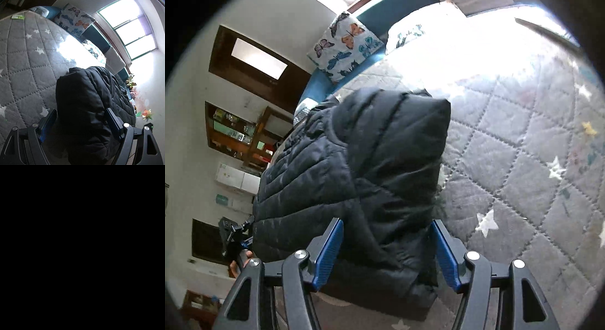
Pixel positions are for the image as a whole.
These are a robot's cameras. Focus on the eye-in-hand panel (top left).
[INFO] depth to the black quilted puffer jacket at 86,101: 10.3 cm
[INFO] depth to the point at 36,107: 13.0 cm
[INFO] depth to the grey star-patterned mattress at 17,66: 12.9 cm
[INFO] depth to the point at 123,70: 193.3 cm
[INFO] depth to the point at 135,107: 146.6 cm
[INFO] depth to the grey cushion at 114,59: 164.1 cm
